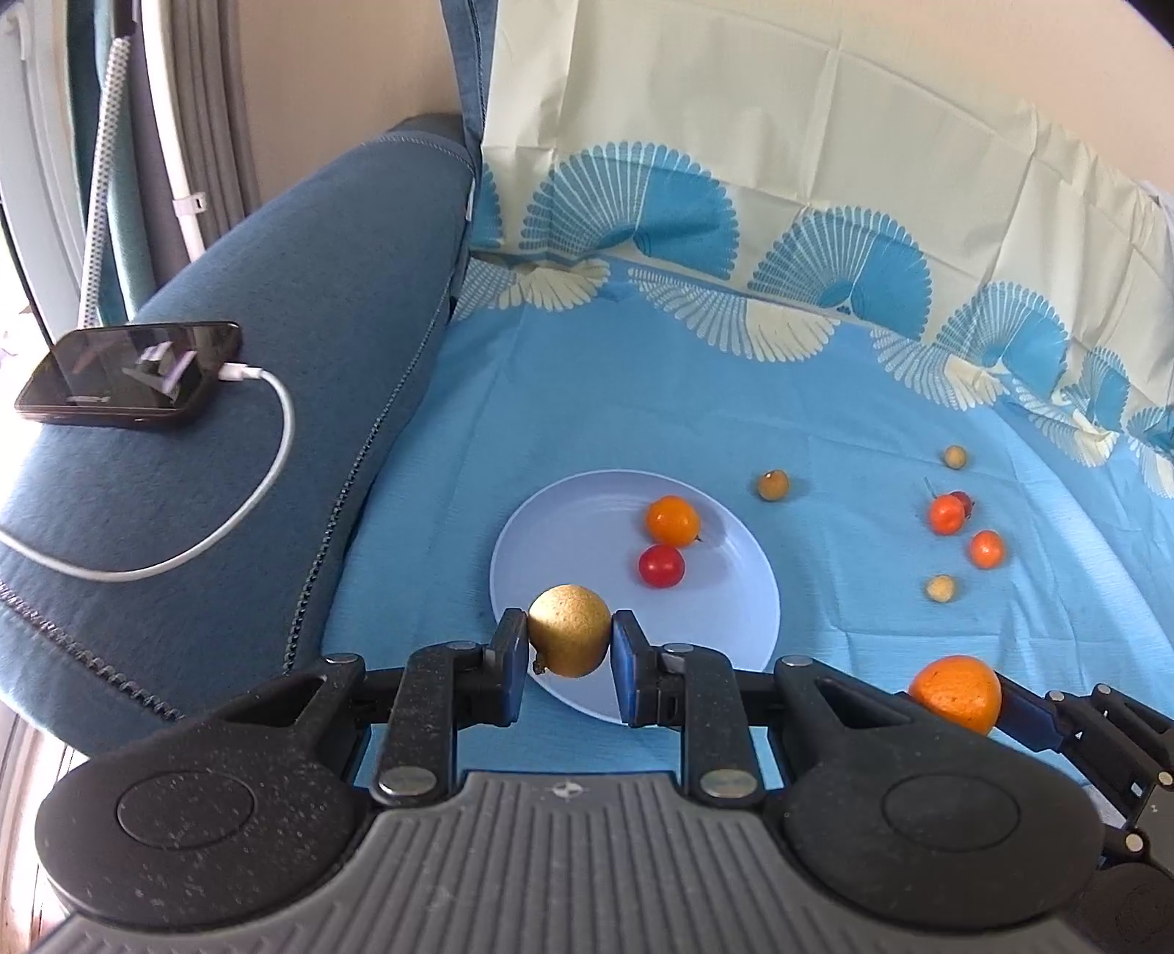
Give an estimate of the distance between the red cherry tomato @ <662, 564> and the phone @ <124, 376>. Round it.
~14 inches
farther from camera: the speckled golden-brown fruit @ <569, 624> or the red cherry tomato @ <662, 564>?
the red cherry tomato
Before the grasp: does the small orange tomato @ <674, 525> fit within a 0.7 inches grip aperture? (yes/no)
no
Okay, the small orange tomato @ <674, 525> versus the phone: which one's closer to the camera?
the phone
